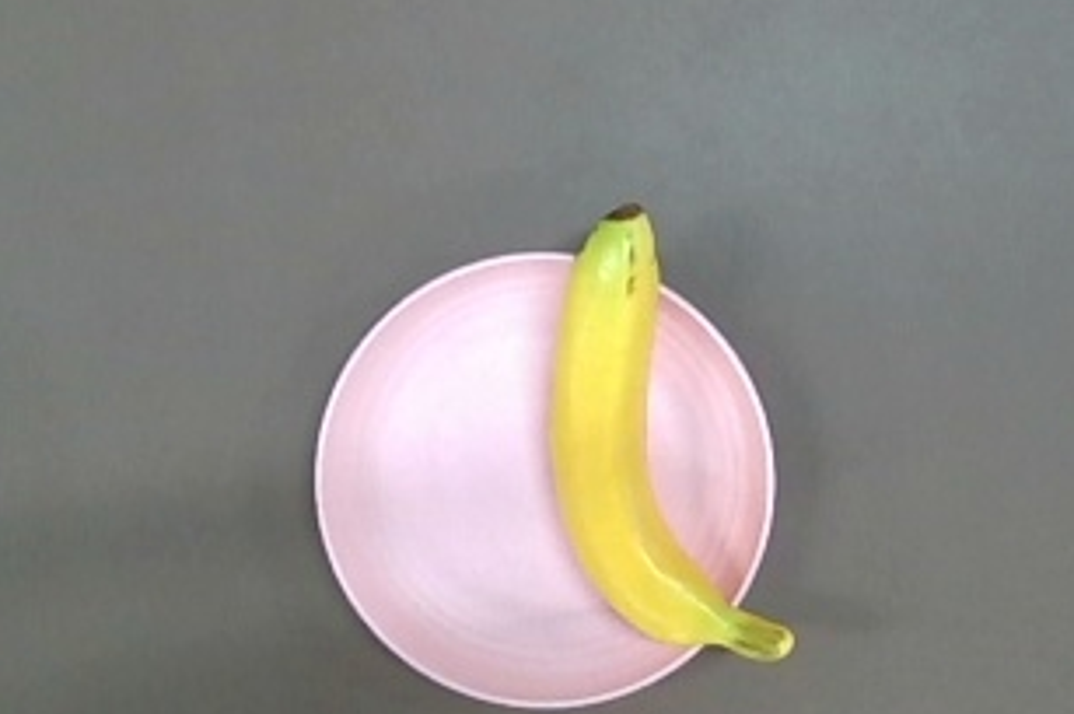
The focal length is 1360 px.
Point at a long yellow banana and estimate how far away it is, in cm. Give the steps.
Location: (631, 551)
Endpoints: (574, 276), (700, 643)
Size in pixels = sqrt((700 - 574)^2 + (643 - 276)^2) = 388 px
Actual size: about 16.3 cm
Depth = focal length * actual size / size in pixels = 1360 * 16.3 / 388 = 57.1 cm
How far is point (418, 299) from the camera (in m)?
0.579
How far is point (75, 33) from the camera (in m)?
0.595
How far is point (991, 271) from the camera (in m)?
0.597
